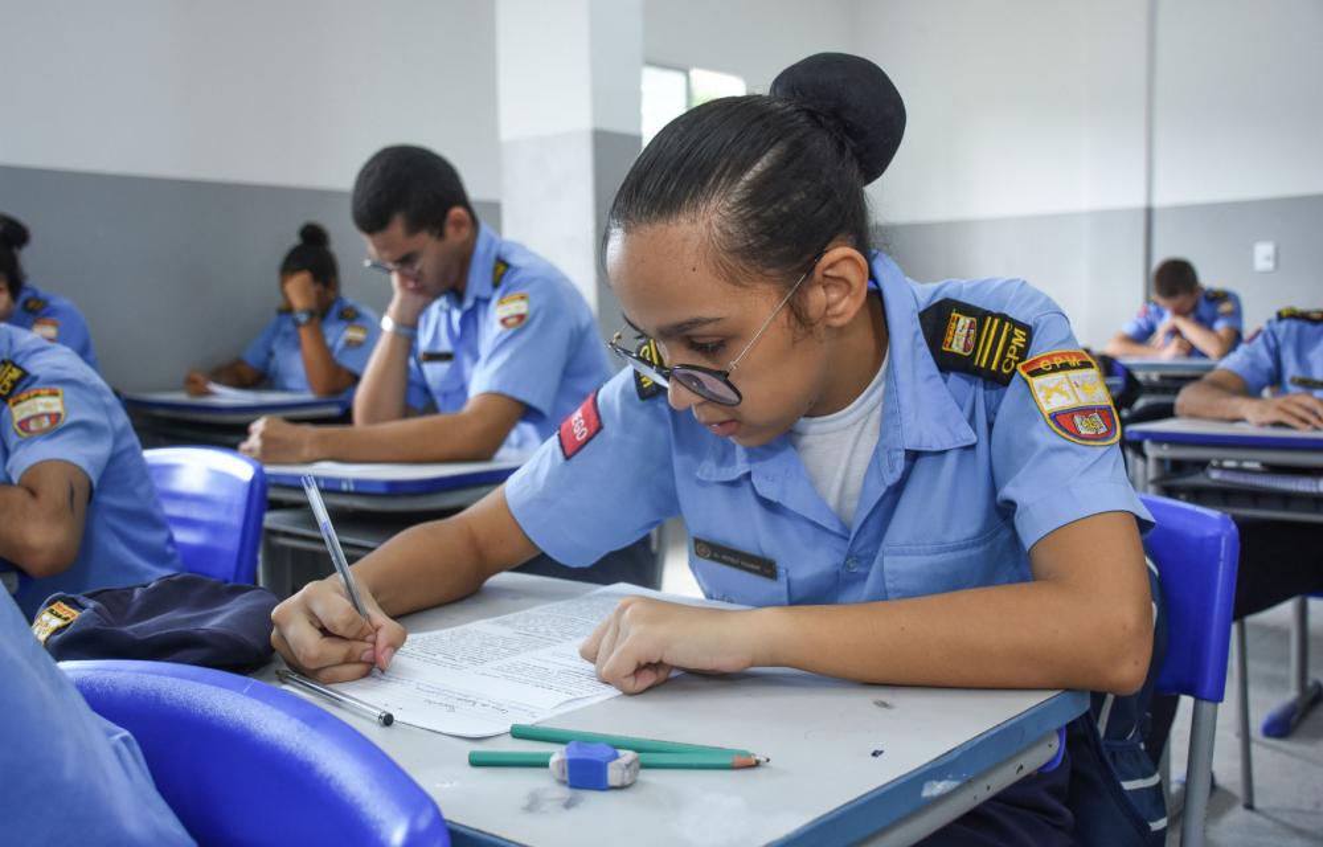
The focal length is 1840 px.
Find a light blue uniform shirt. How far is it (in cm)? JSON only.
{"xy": [908, 503], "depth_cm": 128.4}
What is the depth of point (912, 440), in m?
1.270
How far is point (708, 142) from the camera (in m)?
1.215
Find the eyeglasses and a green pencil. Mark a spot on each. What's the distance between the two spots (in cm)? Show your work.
Eyeglasses: pixel (697, 373), depth: about 120.5 cm
Green pencil: pixel (643, 761), depth: about 100.7 cm
Difference across the image: about 22.1 cm
Depth difference = 120.5 - 100.7 = 19.8 cm
Straight-line distance = sqrt(difference across the image^2 + depth difference^2) = sqrt(22.1^2 + 19.8^2) = 29.7 cm
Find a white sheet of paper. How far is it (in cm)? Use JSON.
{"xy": [498, 667], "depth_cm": 119.2}
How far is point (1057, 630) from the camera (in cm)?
113.6
